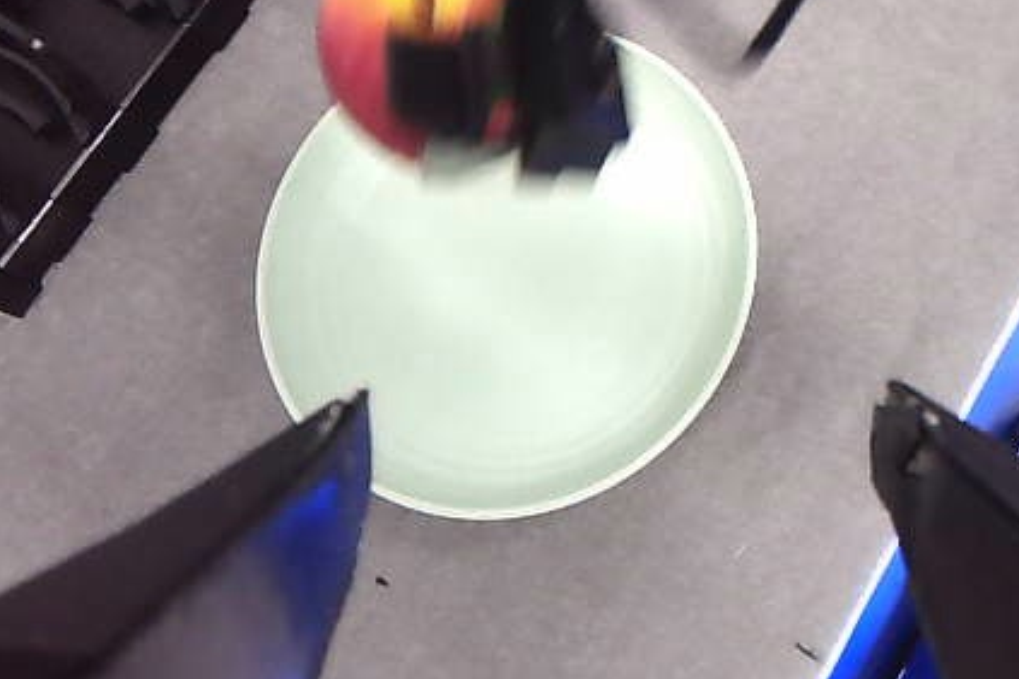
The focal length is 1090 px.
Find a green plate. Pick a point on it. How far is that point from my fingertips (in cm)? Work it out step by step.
Where the fingertips would meet: pixel (624, 422), depth ≈ 13.3 cm
Green plate: pixel (535, 331), depth ≈ 42.8 cm
Ahead = object depth - fingertip depth = 42.8 - 13.3 = 29.5 cm
Right of the fingertips ≈ -3.5 cm
Down from the fingertips ≈ 2.4 cm
Total distance = √(ahead² + right² + down²) = √(29.5² + (-3.5)² + 2.4²) = 29.8 cm
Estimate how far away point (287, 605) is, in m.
0.10
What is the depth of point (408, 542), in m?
0.42
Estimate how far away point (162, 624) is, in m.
0.08
